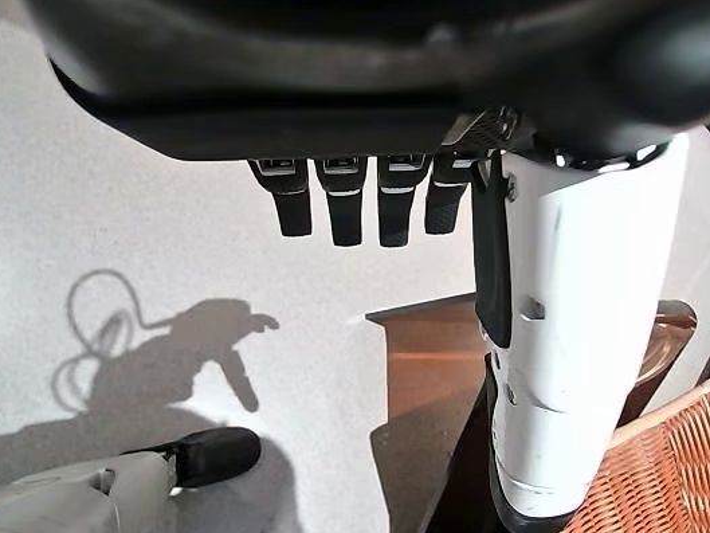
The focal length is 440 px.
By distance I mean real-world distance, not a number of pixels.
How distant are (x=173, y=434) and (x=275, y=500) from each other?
0.161m

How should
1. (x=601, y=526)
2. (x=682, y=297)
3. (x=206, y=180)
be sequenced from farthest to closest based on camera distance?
(x=682, y=297)
(x=206, y=180)
(x=601, y=526)

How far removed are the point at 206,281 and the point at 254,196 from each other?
15.5 centimetres

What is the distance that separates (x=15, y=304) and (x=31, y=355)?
0.222 ft

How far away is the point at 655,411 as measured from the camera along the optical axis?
362 mm

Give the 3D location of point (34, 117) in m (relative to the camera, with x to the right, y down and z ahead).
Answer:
(-0.445, -0.207, 0.620)

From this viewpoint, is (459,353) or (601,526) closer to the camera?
(601,526)

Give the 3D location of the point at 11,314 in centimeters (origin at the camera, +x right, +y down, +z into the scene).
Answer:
(-42.2, 6.0, 54.7)

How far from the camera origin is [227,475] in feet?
1.776

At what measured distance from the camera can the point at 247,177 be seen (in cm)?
69.9

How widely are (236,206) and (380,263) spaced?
0.817ft

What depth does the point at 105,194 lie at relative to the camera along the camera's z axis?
62.2 cm

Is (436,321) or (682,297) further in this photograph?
(682,297)

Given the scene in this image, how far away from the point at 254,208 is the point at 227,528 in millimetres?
444

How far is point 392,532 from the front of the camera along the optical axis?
2.031 feet

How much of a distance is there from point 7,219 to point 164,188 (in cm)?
19.2

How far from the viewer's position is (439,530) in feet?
1.619

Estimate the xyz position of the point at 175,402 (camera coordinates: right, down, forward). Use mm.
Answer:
(-235, 178, 577)

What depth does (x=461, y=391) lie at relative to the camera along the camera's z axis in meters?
0.719

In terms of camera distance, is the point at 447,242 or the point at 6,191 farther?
the point at 447,242

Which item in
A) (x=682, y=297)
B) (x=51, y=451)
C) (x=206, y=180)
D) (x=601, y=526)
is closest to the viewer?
(x=601, y=526)

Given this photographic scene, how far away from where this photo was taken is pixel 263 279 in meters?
0.662

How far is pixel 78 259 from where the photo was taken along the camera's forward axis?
0.588 meters
